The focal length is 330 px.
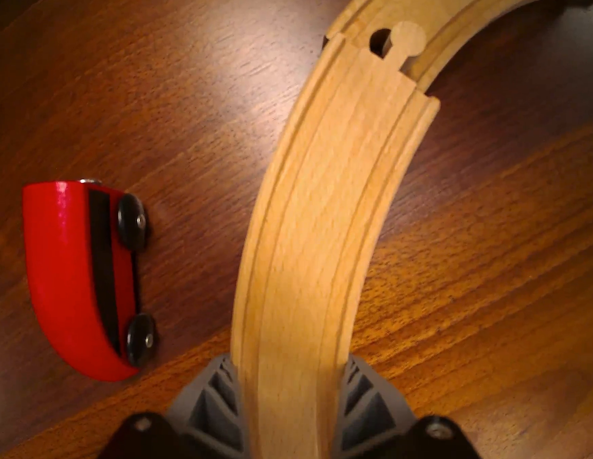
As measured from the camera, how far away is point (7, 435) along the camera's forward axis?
0.118 meters

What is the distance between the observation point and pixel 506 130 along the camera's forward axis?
0.128m

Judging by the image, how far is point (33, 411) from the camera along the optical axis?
0.119 metres

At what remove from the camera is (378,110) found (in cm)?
10.6

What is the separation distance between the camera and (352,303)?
10.6cm

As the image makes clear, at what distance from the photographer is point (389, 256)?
0.125 m

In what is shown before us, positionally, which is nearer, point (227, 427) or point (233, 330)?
point (227, 427)

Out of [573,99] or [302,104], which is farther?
[573,99]

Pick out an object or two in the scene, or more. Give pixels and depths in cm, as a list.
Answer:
- red train (69,279): 8.6 cm

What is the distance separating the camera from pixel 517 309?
12.6 cm

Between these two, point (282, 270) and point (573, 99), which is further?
point (573, 99)

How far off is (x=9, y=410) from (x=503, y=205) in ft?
0.763

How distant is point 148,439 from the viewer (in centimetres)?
6.7

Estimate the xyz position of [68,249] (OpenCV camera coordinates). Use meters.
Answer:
(-0.064, 0.005, 0.086)

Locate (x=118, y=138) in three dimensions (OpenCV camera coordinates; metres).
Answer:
(-0.067, -0.036, 0.122)

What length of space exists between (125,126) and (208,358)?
3.74 inches

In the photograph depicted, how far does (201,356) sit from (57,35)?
146 mm

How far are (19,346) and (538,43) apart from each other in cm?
25.8
